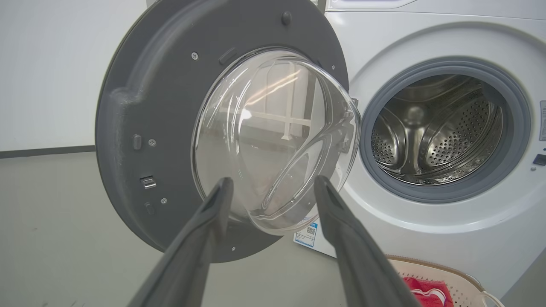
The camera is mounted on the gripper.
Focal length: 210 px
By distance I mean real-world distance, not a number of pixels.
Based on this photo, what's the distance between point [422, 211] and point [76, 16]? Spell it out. one hundred thirty-seven centimetres
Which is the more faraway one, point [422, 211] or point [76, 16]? point [76, 16]
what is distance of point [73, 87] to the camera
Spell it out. eighty-four centimetres
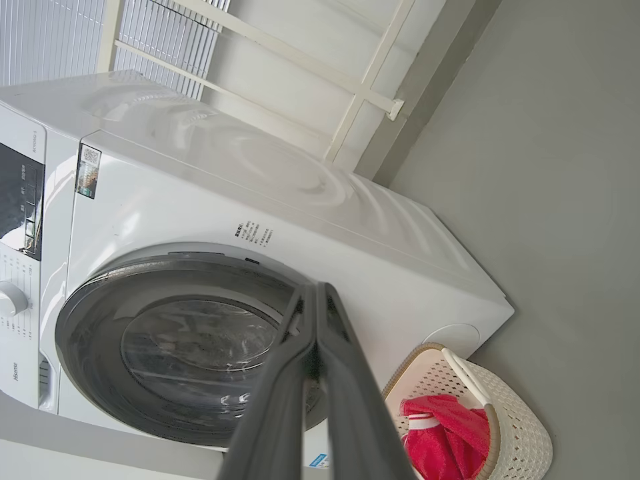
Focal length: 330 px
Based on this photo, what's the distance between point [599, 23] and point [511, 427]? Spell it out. seventy-five centimetres
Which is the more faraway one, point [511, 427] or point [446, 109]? point [446, 109]
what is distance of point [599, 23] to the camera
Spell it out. sixty-four centimetres
